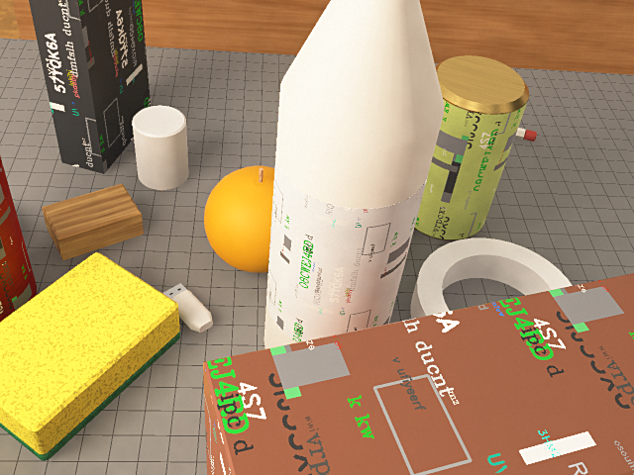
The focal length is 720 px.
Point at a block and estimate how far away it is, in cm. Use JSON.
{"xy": [92, 221], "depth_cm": 48.6}
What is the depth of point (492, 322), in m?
0.21
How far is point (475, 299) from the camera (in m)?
0.50
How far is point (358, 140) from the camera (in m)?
0.30
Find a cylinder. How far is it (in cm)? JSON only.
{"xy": [160, 146], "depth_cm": 51.7}
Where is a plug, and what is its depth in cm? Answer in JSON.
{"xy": [190, 309], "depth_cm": 45.6}
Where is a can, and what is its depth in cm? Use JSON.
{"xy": [470, 144], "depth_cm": 46.9}
